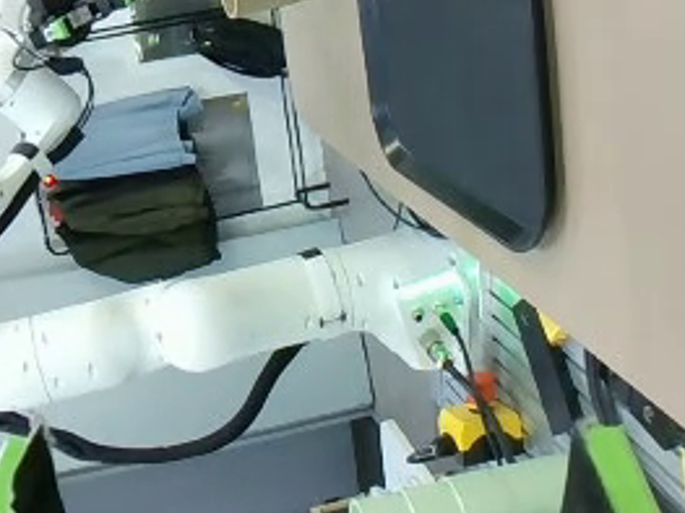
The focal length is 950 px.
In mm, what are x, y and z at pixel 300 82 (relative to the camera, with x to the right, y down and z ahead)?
(-53, -225, 1203)

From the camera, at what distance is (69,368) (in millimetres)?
1081

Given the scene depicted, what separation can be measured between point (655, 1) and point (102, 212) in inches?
155.00

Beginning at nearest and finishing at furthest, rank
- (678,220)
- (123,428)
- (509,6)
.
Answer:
(678,220) → (509,6) → (123,428)

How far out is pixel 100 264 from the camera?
4191mm

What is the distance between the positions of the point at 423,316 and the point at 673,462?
43.6cm

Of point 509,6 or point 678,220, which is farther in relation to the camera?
point 509,6

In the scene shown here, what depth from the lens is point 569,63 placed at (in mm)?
528

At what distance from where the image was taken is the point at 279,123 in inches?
180.98

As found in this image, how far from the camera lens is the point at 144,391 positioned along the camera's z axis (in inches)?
179.89

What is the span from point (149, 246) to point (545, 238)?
12.348ft

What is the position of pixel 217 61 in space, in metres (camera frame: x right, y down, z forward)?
(-0.574, -0.897, 4.258)

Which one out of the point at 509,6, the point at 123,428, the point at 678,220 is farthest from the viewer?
the point at 123,428

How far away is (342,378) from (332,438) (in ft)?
1.52

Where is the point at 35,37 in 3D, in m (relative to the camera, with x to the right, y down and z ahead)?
(-0.411, -0.290, 1.195)

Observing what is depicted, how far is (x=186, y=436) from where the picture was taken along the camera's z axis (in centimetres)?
473.1

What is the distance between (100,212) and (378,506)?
350.9 cm

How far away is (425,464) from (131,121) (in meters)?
3.23

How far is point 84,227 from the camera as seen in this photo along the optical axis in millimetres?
4127

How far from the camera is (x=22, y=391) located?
1.07m

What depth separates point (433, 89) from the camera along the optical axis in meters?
0.73
